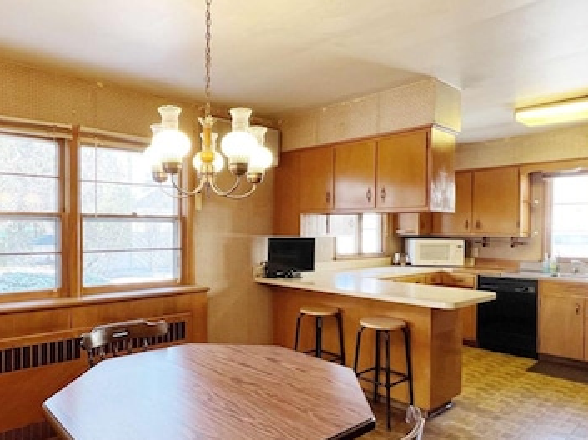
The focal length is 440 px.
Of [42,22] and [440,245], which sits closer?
[42,22]

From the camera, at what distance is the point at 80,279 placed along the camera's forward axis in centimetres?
313

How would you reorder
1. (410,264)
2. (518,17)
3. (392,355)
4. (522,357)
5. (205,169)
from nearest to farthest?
(205,169) < (518,17) < (392,355) < (522,357) < (410,264)

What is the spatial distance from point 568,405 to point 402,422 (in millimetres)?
1476

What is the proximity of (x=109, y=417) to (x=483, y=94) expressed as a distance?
12.0 ft

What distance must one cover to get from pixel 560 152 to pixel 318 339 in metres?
3.61

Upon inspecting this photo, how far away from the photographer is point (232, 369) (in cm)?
214

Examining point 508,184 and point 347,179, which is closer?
point 347,179

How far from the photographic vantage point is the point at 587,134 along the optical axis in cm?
514

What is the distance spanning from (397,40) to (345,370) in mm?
1907

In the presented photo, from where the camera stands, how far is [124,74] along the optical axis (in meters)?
3.15

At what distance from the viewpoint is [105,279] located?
3333 mm

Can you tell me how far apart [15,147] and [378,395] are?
342 centimetres

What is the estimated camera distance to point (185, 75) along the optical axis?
3225 millimetres

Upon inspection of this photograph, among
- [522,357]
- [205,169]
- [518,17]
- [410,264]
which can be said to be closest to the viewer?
[205,169]

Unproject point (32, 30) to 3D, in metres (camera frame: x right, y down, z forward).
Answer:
(-1.50, -1.07, 2.42)

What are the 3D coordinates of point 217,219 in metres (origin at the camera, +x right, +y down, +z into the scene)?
(-0.74, 0.00, 4.06)

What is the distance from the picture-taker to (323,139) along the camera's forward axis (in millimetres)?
4210

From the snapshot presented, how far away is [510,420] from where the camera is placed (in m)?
3.41

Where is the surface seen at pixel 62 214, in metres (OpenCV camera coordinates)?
(-1.71, -0.04, 3.07)

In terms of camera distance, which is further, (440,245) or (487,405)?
(440,245)

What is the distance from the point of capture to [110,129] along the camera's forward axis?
131 inches

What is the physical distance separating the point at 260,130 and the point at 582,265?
4653 millimetres
